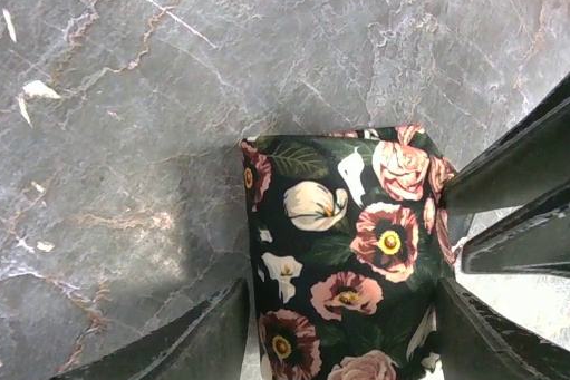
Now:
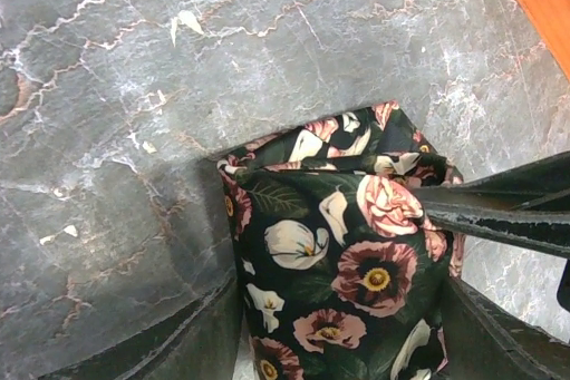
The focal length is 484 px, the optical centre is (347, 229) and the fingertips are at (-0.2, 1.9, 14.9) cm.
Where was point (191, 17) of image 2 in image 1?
[38, 85]
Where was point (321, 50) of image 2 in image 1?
[214, 49]
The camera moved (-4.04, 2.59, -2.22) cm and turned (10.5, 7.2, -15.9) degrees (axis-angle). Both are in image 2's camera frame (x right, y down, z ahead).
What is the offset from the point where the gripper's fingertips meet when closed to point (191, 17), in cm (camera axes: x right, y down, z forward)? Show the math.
Match in image 1: (38, 85)
Lens distortion: small
Without the rotation = (38, 85) rotated by (-10.5, -7.2, 15.9) degrees = (8, 80)
Shift in x = 8 - 191 = -183 px
Pixels from centre = 8 - 347 = -339 px
Depth = (focal length * move right - pixels from centre * move ahead) / shift = (484 * (-4.04) - (-339) * (-2.22)) / (-183) = (-1955.36 - 752.58) / (-183) = -2707.94 / (-183) = 14.8 cm
Right of the camera = (x - centre x) * depth / focal length = (191 - 347) * 14.8 / 484 = -4.8 cm
Down from the camera = (y - centre y) * depth / focal length = (17 - 229) * 14.8 / 484 = -6.5 cm
From the fingertips = (right, down, depth) - fingertips = (-4.8, -6.5, 14.8) - (-0.2, 1.9, 14.9) = (-4.6, -8.4, -0.1) cm
If I closed now, would that point be between the fingertips? no
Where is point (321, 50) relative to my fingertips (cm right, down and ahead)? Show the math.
Match in image 1: (214, 49)
Lens distortion: small
Without the rotation = (214, 49) rotated by (-10.5, -7.2, 15.9) degrees = (198, 102)
Shift in x = 198 - 321 = -123 px
Pixels from centre = 198 - 347 = -149 px
Depth = (focal length * move right - pixels from centre * move ahead) / shift = (484 * (-4.04) - (-149) * (-2.22)) / (-123) = (-1955.36 - 330.78) / (-123) = -2286.14 / (-123) = 18.6 cm
Right of the camera = (x - centre x) * depth / focal length = (321 - 347) * 18.6 / 484 = -1.0 cm
Down from the camera = (y - centre y) * depth / focal length = (50 - 229) * 18.6 / 484 = -6.9 cm
From the fingertips = (right, down, depth) - fingertips = (-1.0, -6.9, 18.6) - (-0.2, 1.9, 14.9) = (-0.8, -8.8, 3.7) cm
If I closed now, would that point be between the fingertips? no
